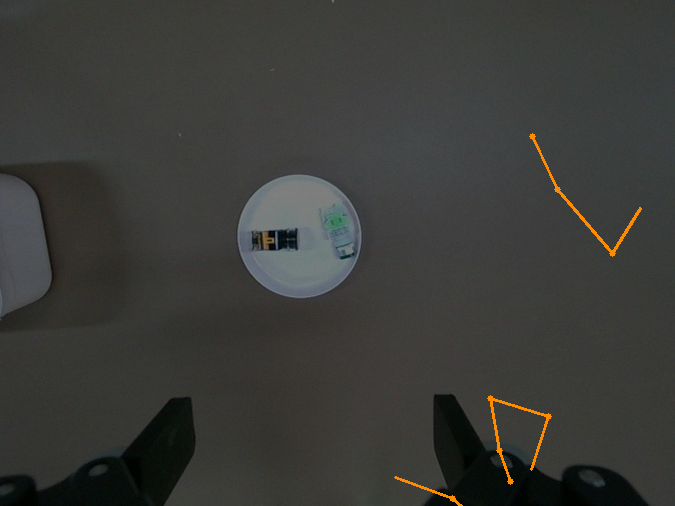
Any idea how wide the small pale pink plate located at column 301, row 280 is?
7.3 inches
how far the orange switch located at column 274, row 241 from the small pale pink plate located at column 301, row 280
3.1 inches
